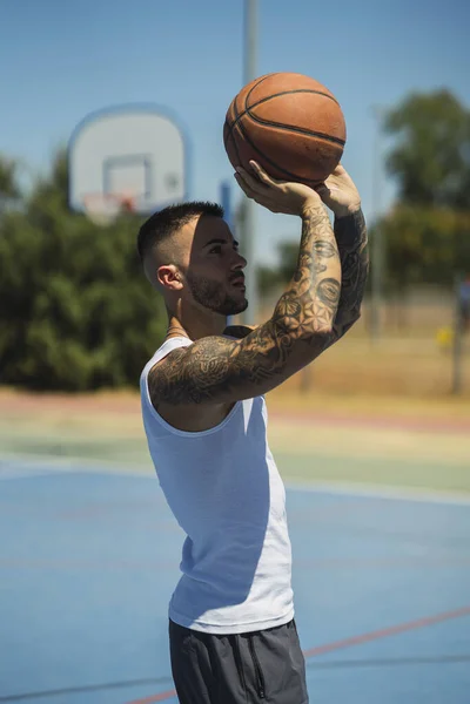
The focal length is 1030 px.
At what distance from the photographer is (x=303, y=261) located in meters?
2.56

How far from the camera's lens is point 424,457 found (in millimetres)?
12445

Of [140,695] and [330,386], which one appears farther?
[330,386]

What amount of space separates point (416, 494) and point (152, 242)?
7689mm

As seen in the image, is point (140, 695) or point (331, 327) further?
point (140, 695)

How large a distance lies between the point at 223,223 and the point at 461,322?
17205 mm

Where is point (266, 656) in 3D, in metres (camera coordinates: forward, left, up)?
(2.65, -0.08, -0.79)

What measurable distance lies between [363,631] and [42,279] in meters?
17.1

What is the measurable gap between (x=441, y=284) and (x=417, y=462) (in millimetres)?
47839

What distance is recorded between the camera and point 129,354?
21.5m

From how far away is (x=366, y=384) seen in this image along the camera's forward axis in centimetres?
2230

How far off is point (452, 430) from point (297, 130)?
1239cm

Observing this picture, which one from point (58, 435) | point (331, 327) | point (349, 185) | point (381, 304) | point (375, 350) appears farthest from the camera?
point (381, 304)

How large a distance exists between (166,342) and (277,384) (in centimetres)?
42

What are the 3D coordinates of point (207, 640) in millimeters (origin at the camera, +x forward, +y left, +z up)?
(2678, 72, -751)

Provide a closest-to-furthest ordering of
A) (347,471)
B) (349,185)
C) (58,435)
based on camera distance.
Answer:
(349,185)
(347,471)
(58,435)

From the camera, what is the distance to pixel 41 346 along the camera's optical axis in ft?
71.0

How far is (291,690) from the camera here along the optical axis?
268cm

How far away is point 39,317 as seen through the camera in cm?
2177

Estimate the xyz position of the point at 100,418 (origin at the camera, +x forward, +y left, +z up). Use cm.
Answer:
(1722, 225, -111)

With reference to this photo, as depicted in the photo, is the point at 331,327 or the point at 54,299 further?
the point at 54,299

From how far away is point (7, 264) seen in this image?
22375 millimetres

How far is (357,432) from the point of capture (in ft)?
48.1
